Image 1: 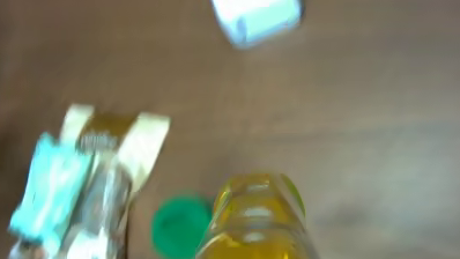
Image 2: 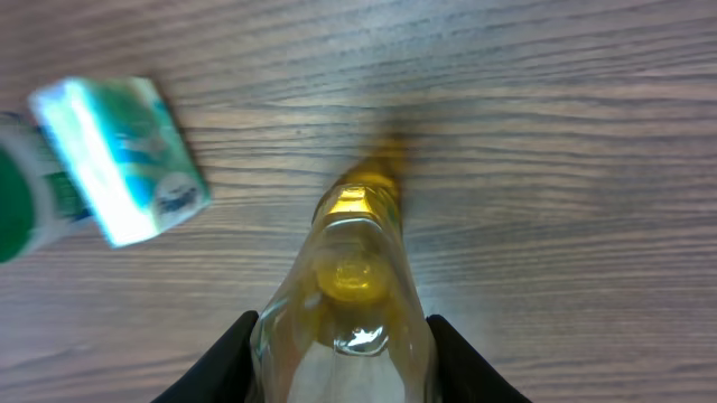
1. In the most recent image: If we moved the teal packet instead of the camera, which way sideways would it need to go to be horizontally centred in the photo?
Right
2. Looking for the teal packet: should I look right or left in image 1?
Left
